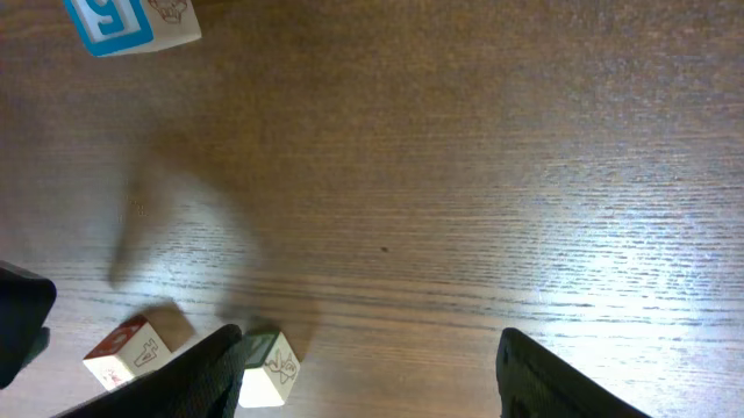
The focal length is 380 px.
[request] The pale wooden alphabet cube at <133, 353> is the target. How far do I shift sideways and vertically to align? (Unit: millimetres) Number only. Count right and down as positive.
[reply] (-146, +107)
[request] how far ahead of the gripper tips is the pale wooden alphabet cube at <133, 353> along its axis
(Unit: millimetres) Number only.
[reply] 100
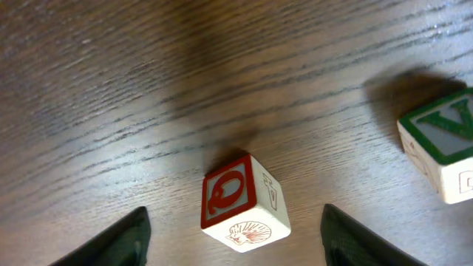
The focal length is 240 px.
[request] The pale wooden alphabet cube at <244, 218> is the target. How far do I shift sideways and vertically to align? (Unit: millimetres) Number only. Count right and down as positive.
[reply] (+4, +1)
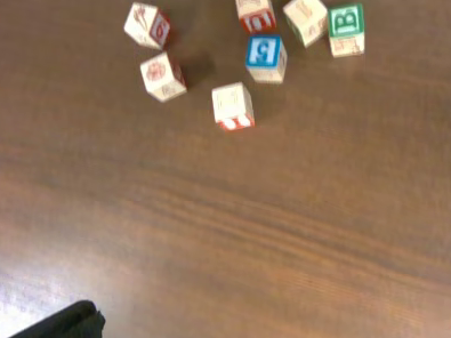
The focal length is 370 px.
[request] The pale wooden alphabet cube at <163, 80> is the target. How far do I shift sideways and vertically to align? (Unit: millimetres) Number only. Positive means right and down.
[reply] (-111, -16)
